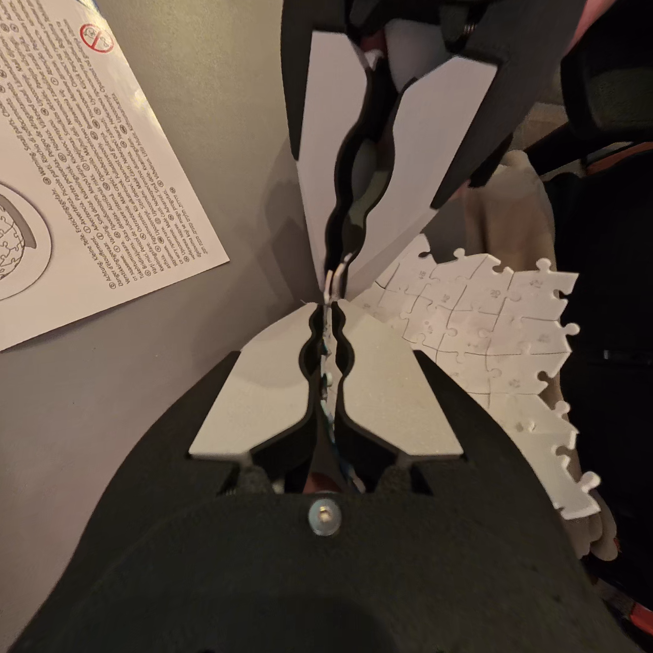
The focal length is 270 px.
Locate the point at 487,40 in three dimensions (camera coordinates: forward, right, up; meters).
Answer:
(0.078, 0.046, 0.082)

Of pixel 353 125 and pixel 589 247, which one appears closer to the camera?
pixel 353 125

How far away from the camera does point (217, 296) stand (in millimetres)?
146

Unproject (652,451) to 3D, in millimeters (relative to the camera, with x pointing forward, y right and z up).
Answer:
(202, 240, -92)

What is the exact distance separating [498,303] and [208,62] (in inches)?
7.92

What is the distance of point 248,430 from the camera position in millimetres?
68

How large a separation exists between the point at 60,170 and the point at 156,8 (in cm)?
9.4

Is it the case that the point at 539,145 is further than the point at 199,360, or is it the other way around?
the point at 539,145

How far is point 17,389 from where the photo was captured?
0.383 feet

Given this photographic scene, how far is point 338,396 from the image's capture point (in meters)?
0.08

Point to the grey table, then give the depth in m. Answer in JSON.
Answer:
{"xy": [212, 106], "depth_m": 0.144}

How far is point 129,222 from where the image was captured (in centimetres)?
13.1

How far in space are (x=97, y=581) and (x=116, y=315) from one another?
0.378 feet

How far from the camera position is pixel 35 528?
119 millimetres

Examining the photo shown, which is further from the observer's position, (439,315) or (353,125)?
(439,315)

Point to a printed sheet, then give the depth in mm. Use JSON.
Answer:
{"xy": [88, 159], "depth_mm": 124}

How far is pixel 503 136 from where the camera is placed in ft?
0.28

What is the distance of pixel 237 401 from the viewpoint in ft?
0.25

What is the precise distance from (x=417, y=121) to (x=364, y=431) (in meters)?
0.10
